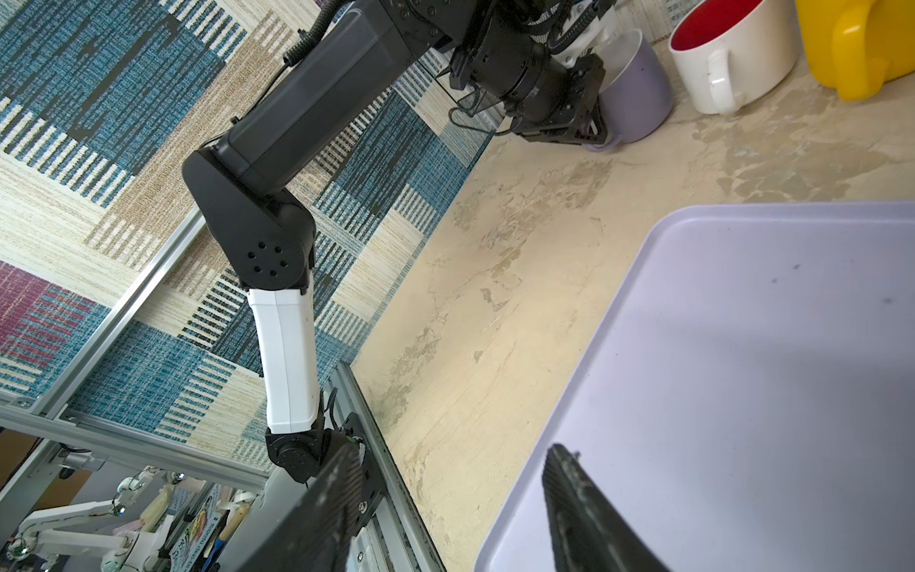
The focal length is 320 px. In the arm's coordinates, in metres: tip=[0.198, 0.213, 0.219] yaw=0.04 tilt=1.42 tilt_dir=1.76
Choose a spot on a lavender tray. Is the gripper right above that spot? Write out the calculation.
Lavender tray: pixel (742, 347)
Going straight down, the gripper lands: below the image
Error right in the image ≈ 0.096 m
Error up in the image ≈ 0.105 m
Image right, in the arm's axes = (cos(yaw), sin(yaw)) = (cos(0.04), sin(0.04)) = (0.999, 0.040)
Image up, in the arm's axes = (-sin(yaw), cos(yaw)) = (-0.040, 0.999)
Move = error right × image right + error up × image up = 0.096 × (0.999, 0.040) + 0.105 × (-0.040, 0.999) = (0.092, 0.109) m
Goal = tip + move = (0.198, 0.213) + (0.092, 0.109) = (0.290, 0.322) m
Distance to move = √(0.092² + 0.109²) = 0.143 m
Lined up (within 0.02 m)? 0.143 ≥ 0.02, so no
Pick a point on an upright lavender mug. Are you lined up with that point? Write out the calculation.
Upright lavender mug: pixel (639, 89)
Going straight down, the gripper lands: below the image
Error right in the image ≈ 0.178 m
Error up in the image ≈ 0.371 m
Image right, in the arm's axes = (cos(yaw), sin(yaw)) = (cos(0.04), sin(0.04)) = (0.999, 0.040)
Image up, in the arm's axes = (-sin(yaw), cos(yaw)) = (-0.040, 0.999)
Move = error right × image right + error up × image up = 0.178 × (0.999, 0.040) + 0.371 × (-0.040, 0.999) = (0.163, 0.378) m
Goal = tip + move = (0.198, 0.213) + (0.163, 0.378) = (0.361, 0.591) m
Distance to move = √(0.163² + 0.378²) = 0.412 m
Lined up (within 0.02 m)? 0.412 ≥ 0.02, so no
